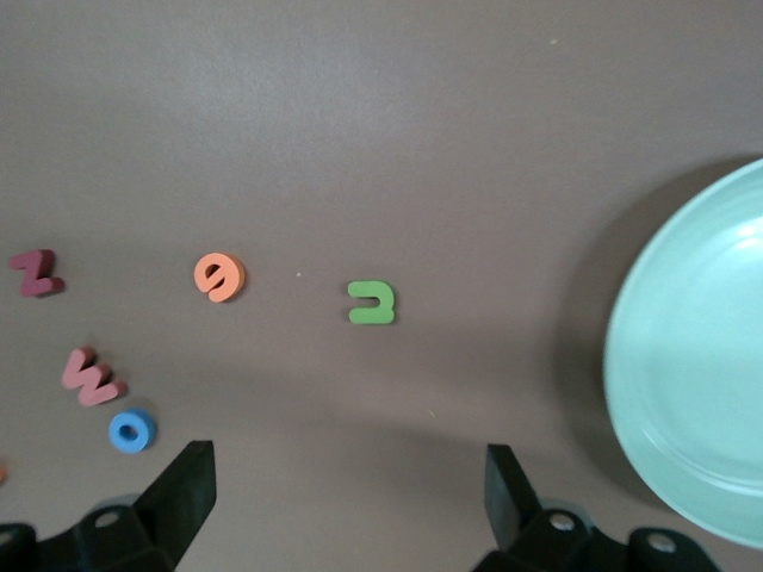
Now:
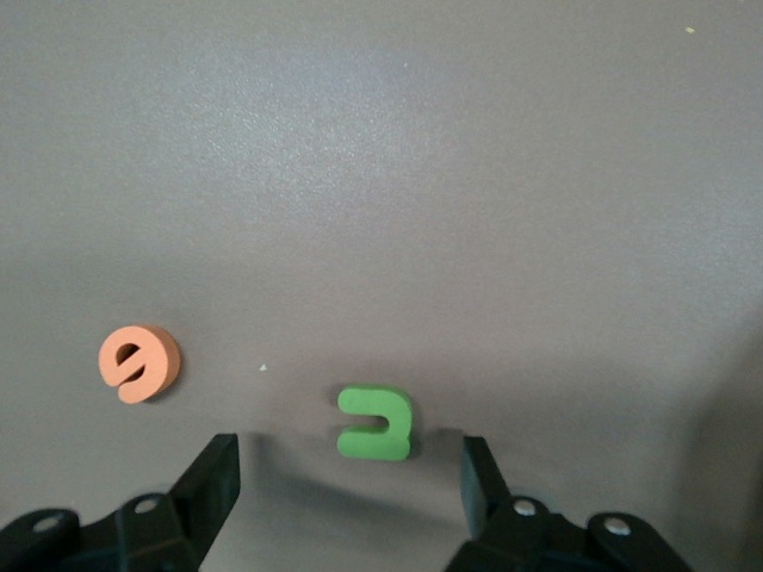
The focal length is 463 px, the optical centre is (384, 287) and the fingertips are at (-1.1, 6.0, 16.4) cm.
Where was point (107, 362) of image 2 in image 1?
[200, 277]
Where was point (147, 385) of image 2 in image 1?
[226, 290]
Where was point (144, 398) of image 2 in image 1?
[225, 298]
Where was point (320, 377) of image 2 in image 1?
[335, 277]
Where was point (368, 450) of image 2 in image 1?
[367, 318]
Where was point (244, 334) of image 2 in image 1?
[285, 254]
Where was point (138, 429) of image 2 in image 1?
[222, 319]
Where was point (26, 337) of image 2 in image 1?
[142, 266]
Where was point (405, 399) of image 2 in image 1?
[390, 287]
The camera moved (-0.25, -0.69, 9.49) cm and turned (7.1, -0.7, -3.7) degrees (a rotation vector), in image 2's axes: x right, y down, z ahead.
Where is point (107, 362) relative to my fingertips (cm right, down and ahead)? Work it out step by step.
In image 1: (200, 277)
Lens distortion: small
Corrected for the turn = (200, 277) rotated by (-7.1, 0.7, 3.7) degrees = (205, 323)
Disparity in x = 205 − 107 = 98 px
Pixels from centre = 205 − 384 = -179 px
Depth = (focal length × move right − pixels from centre × move ahead) ÷ disparity = (463 × (-0.25) − (-179) × 9.49) ÷ 98 = (-115.75 − (-1698.71)) ÷ 98 = 1582.96 ÷ 98 = 16.2 cm
Right of the camera = (x − centre x) × depth ÷ focal length = (107 − 384) × 16.2 ÷ 463 = -9.7 cm
Down from the camera = (y − centre y) × depth ÷ focal length = (362 − 287) × 16.2 ÷ 463 = 2.6 cm
From the fingertips = (right, down, depth) − fingertips = (-9.7, 2.6, 16.2) − (-1.1, 6.0, 16.4) = (-8.6, -3.4, -0.2) cm
Between the fingers? no
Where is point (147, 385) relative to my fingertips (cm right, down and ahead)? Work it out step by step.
In image 1: (226, 290)
Lens distortion: small
Corrected for the turn = (226, 290) rotated by (-7.1, 0.7, 3.7) degrees = (229, 337)
Disparity in x = 229 − 147 = 82 px
Pixels from centre = 229 − 384 = -155 px
Depth = (focal length × move right − pixels from centre × move ahead) ÷ disparity = (463 × (-0.25) − (-155) × 9.49) ÷ 82 = (-115.75 − (-1470.95)) ÷ 82 = 1355.2 ÷ 82 = 16.5 cm
Right of the camera = (x − centre x) × depth ÷ focal length = (147 − 384) × 16.5 ÷ 463 = -8.4 cm
Down from the camera = (y − centre y) × depth ÷ focal length = (385 − 287) × 16.5 ÷ 463 = 3.5 cm
From the fingertips = (right, down, depth) − fingertips = (-8.4, 3.5, 16.5) − (-1.1, 6.0, 16.4) = (-7.3, -2.5, 0.1) cm
Between the fingers? no
